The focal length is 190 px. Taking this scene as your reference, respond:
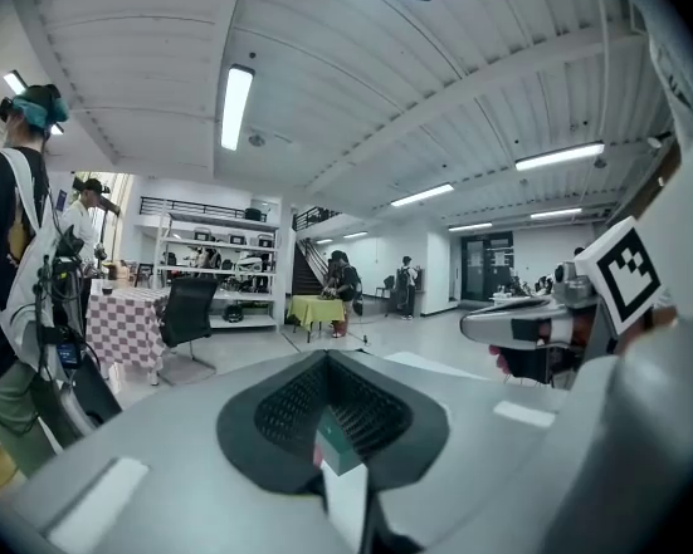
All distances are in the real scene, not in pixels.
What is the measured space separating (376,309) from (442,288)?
213.6 cm

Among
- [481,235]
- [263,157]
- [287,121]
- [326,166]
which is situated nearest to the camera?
[287,121]

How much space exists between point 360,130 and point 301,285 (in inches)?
191.16

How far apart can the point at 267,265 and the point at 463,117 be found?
12.846 feet

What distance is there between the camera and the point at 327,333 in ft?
10.864

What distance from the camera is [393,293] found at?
5.570 metres

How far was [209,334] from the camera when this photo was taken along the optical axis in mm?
1514

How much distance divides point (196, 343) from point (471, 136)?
14.726 feet

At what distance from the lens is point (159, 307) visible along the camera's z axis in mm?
1176

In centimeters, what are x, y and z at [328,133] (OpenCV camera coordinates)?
(-19.9, -187.7, 208.1)

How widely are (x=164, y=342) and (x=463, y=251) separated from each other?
754.2 centimetres

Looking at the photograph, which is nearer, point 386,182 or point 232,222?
point 232,222

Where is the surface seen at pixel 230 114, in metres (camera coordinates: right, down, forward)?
(-1.062, -1.519, 1.213)

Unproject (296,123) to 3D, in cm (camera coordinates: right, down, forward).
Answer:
(-58.8, -188.8, 185.2)

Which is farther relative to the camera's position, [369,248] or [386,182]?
[369,248]

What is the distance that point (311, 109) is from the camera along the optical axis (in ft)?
5.388

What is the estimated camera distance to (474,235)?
5785 millimetres

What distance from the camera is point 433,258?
519.6cm

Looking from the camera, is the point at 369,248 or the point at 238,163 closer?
the point at 238,163

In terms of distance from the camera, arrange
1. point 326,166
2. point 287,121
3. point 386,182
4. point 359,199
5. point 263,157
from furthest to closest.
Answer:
point 359,199
point 386,182
point 326,166
point 263,157
point 287,121

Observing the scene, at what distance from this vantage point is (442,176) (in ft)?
9.820

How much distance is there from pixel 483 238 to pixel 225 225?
23.755ft

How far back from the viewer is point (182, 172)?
235.8cm
